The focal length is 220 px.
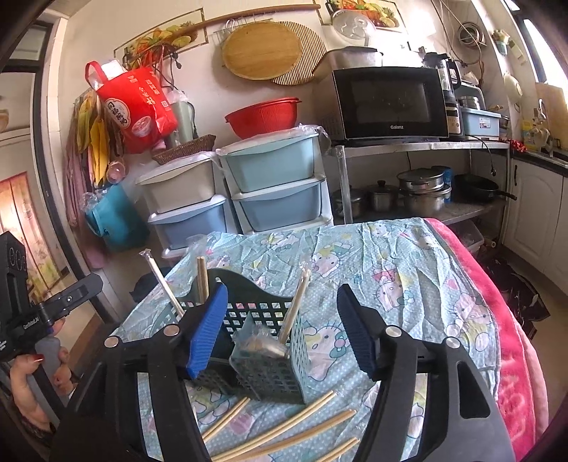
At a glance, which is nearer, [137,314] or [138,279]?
[137,314]

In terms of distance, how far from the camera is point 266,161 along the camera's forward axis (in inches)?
26.76

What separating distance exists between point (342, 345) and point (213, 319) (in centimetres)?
24.9

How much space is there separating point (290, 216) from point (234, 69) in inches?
29.14

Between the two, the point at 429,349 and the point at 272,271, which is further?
the point at 272,271

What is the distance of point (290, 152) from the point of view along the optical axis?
672 millimetres

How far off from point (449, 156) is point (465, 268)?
3.821 ft

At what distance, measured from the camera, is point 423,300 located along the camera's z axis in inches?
11.82

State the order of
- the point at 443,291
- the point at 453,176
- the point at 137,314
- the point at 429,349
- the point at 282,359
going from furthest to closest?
1. the point at 453,176
2. the point at 137,314
3. the point at 443,291
4. the point at 282,359
5. the point at 429,349

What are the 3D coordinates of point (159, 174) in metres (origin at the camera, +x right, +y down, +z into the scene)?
(-0.437, -0.212, 0.672)

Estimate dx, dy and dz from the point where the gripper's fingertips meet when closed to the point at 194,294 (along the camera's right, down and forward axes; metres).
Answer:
(-0.110, 0.039, 0.121)

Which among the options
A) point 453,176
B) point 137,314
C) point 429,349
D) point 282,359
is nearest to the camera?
point 429,349

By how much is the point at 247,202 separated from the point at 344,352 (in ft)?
1.99

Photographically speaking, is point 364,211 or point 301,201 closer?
point 301,201

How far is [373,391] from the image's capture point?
0.19 metres

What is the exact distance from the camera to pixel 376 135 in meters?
0.63

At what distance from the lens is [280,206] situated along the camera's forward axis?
759 mm

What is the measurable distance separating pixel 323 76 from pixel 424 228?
69.8 centimetres

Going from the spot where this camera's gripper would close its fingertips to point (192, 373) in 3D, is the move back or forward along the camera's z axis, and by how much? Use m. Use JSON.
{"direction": "back", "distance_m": 0.069}

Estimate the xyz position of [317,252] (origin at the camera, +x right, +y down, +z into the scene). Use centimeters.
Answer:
(8.4, 4.5, 52.0)

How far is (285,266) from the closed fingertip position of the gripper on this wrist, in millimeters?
371

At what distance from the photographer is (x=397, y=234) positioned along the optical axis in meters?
0.51

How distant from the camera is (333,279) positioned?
1.382 feet

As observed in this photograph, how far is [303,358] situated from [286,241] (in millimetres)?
411

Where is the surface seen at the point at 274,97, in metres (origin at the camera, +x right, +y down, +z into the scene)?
(-0.036, -0.643, 0.891)

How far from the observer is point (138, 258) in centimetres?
112.5

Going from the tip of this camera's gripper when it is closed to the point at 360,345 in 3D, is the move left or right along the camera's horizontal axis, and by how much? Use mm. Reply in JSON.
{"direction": "right", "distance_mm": 31}
